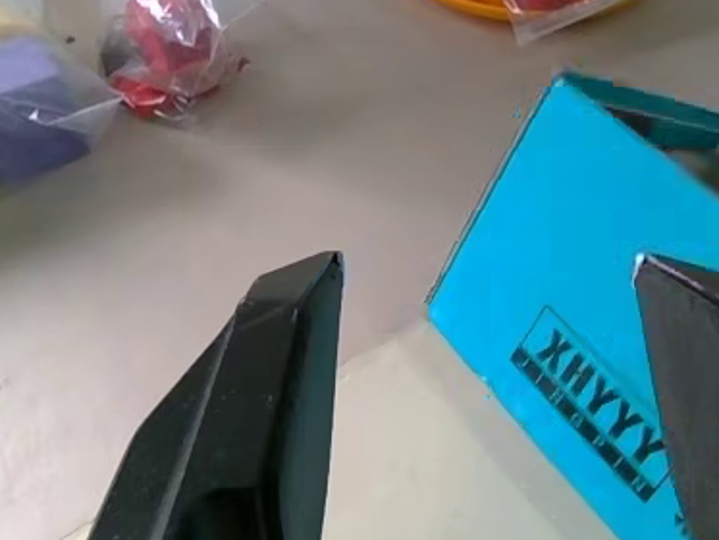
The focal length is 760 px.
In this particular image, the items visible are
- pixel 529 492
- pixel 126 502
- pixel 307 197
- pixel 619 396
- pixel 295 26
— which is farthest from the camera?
pixel 295 26

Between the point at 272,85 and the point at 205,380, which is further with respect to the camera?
the point at 272,85

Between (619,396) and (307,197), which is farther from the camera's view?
(307,197)

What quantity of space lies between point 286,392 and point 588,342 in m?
0.139

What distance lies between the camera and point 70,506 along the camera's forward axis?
0.258 meters

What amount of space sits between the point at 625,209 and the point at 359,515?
0.131 meters

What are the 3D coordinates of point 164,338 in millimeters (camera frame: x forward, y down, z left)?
(301, 26, 75)

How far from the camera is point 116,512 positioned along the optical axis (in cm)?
6.6

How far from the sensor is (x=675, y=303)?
89 mm

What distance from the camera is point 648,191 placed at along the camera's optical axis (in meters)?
0.180

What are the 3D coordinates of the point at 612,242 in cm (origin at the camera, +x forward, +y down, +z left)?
(18.6, -0.7, -6.4)

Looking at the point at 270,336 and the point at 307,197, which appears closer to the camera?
the point at 270,336

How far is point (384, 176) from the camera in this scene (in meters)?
0.355

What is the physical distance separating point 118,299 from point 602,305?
204mm

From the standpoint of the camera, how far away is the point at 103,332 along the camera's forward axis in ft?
1.001

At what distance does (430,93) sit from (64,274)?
20.0 cm

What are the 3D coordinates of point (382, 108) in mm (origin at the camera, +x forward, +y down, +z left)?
(391, -84, -12)

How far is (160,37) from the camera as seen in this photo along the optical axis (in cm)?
34.4

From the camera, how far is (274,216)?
1.122 feet

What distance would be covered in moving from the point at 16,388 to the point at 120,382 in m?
0.038

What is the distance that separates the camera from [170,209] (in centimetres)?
35.0

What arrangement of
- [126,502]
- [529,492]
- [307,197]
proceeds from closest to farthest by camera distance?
[126,502], [529,492], [307,197]

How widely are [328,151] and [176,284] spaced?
0.331ft
